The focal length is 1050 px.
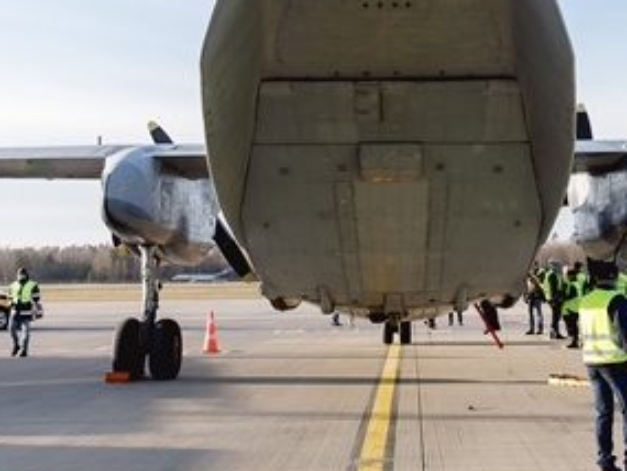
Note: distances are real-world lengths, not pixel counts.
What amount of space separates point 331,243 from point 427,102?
78.2 inches

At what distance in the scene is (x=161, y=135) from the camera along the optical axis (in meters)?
15.6

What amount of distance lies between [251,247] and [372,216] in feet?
3.69

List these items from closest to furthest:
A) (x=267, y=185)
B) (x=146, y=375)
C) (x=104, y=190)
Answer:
1. (x=267, y=185)
2. (x=104, y=190)
3. (x=146, y=375)

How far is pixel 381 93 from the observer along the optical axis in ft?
22.8

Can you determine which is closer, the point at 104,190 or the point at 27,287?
the point at 104,190

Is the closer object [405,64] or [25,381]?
[405,64]

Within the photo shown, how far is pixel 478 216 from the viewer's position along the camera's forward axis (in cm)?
806

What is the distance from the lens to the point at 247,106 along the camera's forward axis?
275 inches

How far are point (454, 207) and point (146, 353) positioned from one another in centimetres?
746

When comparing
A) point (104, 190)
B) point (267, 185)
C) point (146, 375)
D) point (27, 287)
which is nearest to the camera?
point (267, 185)

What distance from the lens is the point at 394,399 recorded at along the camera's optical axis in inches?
482

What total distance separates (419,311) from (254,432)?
1.87 m

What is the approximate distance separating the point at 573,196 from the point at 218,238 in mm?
4505

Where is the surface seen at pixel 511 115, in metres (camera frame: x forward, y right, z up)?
(6.99, 1.34, 0.81)

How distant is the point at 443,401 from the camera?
11953 millimetres

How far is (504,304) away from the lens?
1055 cm

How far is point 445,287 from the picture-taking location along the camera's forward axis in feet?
30.0

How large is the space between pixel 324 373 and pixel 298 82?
9049 mm

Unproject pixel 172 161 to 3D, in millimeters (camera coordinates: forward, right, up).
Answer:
(12363, -1628, 873)

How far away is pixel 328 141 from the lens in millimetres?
7405

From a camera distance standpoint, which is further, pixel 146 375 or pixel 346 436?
pixel 146 375

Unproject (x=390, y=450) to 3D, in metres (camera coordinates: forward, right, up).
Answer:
(8.79, 0.64, -1.73)
